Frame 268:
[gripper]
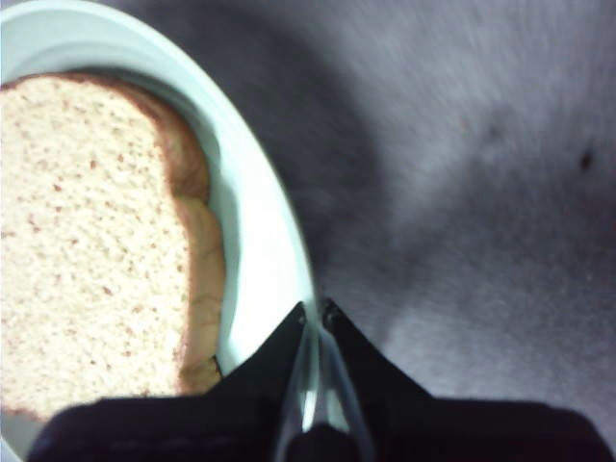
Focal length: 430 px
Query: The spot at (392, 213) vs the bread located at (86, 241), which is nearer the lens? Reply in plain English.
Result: That would be the spot at (392, 213).
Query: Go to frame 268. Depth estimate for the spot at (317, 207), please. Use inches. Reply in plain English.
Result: About 5 inches from the camera.
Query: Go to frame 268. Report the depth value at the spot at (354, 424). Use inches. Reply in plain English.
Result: Somewhere near 3 inches.
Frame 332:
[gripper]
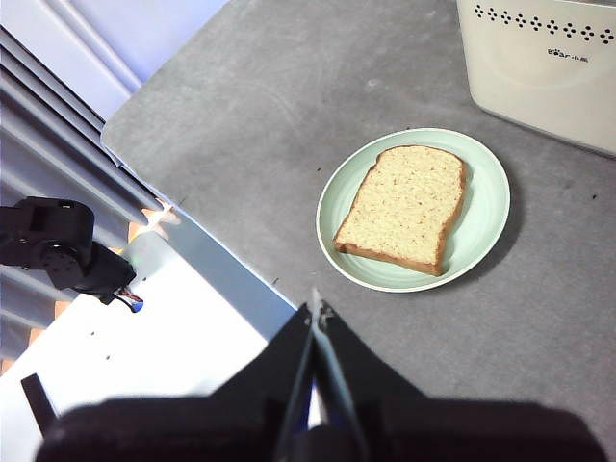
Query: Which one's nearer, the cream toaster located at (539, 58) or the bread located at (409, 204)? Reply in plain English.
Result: The cream toaster sits closer.
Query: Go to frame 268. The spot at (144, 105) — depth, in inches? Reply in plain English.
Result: Roughly 6 inches.
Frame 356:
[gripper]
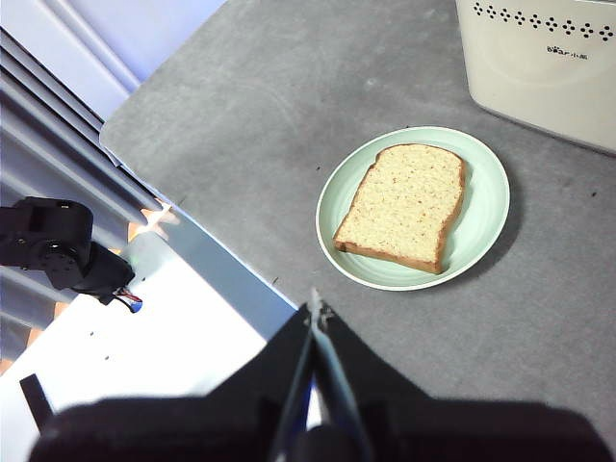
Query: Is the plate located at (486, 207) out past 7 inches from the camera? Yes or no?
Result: Yes
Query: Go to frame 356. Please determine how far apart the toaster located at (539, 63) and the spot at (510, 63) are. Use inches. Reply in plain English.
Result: Roughly 1 inch.
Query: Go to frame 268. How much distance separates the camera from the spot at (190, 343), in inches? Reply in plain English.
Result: Somewhere near 6 inches.
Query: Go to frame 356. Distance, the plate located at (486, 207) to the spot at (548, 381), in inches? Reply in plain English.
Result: Roughly 7 inches in a straight line.
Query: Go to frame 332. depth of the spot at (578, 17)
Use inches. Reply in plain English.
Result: I'd say 12 inches.
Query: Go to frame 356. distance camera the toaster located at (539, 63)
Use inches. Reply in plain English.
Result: Close to 14 inches.
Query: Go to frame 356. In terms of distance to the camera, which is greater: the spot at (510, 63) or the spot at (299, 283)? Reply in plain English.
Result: The spot at (299, 283) lies farther out.
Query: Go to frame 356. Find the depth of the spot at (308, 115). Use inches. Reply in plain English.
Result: 24 inches from the camera.
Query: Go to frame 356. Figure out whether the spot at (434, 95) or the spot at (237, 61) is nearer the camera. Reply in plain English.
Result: The closer one is the spot at (434, 95).
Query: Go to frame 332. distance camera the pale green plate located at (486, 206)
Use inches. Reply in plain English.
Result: Maybe 17 inches.
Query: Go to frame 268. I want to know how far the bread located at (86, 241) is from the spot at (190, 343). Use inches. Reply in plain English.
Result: Just about 2 inches.
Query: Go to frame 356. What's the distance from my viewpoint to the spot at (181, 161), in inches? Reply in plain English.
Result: Somewhere near 26 inches.
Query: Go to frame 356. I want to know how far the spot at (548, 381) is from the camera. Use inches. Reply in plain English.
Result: About 13 inches.
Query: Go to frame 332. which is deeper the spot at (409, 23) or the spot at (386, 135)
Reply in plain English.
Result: It's the spot at (409, 23).
